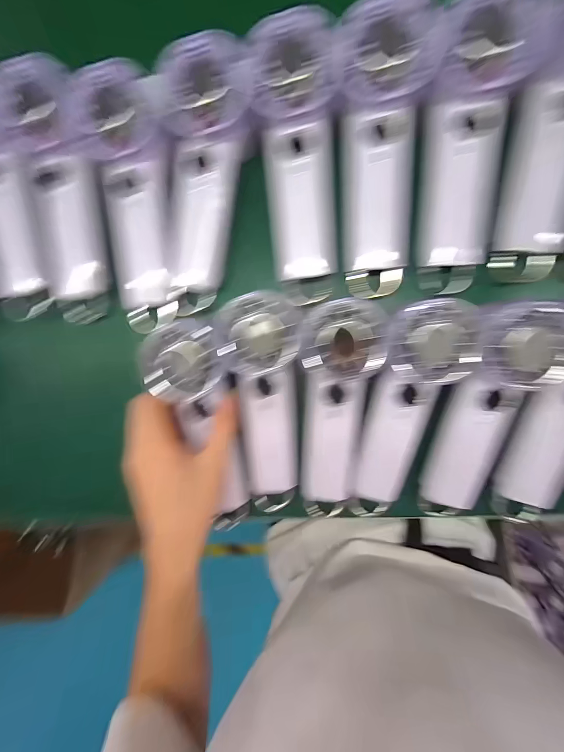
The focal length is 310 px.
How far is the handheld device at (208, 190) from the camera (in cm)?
25.7
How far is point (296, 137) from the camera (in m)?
0.233
